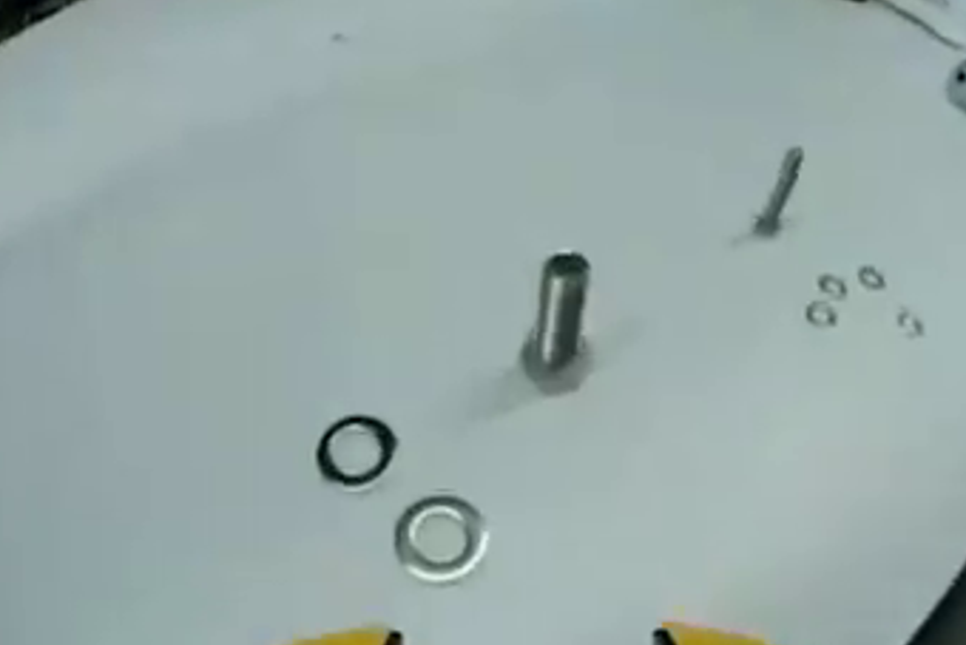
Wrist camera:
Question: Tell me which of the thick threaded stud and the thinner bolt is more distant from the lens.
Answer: thinner bolt

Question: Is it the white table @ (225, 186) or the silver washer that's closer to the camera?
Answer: silver washer

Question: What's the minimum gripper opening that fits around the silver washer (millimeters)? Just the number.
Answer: 37

